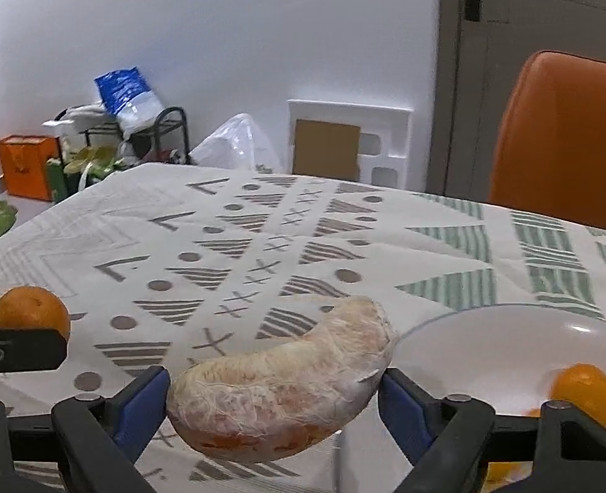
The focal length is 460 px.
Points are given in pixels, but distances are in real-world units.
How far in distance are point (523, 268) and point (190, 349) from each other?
10.02 inches

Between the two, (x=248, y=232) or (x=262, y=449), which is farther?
(x=248, y=232)

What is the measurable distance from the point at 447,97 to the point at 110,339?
4.907ft

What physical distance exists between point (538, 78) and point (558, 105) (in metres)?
0.049

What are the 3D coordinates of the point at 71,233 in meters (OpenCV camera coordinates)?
(-0.217, -0.014, 0.398)

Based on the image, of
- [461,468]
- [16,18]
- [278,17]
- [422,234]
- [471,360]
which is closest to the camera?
[461,468]

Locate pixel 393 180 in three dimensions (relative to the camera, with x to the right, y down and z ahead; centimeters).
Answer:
(33.2, -24.2, 166.9)

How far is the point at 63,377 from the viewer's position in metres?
0.242

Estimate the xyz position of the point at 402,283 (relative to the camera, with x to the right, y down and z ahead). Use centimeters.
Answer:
(7.0, 2.6, 32.2)

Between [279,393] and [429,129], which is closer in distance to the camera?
[279,393]

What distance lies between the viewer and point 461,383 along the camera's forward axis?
0.222 meters

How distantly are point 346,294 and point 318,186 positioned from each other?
19.2 cm

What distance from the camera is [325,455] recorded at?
20.4 centimetres

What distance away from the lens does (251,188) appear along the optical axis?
18.70 inches

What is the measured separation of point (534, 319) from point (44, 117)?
2.529 meters

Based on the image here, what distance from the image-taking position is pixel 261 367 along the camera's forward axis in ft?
0.418

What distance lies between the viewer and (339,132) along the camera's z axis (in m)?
1.642

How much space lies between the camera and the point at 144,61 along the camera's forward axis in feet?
5.960

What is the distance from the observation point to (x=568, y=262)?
0.344m

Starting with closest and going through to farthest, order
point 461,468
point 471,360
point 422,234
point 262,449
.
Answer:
point 461,468
point 262,449
point 471,360
point 422,234

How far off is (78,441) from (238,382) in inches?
2.22

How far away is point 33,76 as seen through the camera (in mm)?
2036

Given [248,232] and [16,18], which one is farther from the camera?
[16,18]
